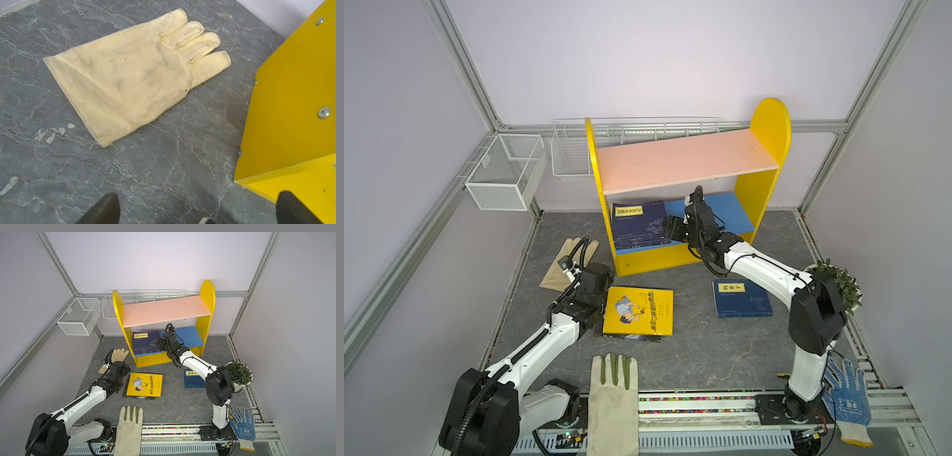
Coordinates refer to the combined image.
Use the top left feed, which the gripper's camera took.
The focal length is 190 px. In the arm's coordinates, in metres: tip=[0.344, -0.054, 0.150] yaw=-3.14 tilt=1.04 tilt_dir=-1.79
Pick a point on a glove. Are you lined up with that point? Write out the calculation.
Glove: pixel (133, 74)
Spot straight below the gripper: (146, 213)
Offset right in the image ≈ -0.037 m
Offset up in the image ≈ 0.155 m
Image right, in the arm's axes = (cos(yaw), sin(yaw)) = (cos(-3.14), sin(-3.14)) = (-1.000, -0.002)
Image up, in the arm's axes = (-sin(yaw), cos(yaw)) = (0.002, -1.000)
Move = offset right × image right + offset up × image up = -0.037 × (-1.000, -0.002) + 0.155 × (0.002, -1.000) = (0.037, -0.155) m
Target = tip + move = (0.344, -0.054) + (0.037, -0.155) = (0.381, -0.209) m
Length of the move = √(0.037² + (-0.155)²) = 0.159 m
Lined up (within 0.02 m)? 0.159 ≥ 0.02, so no
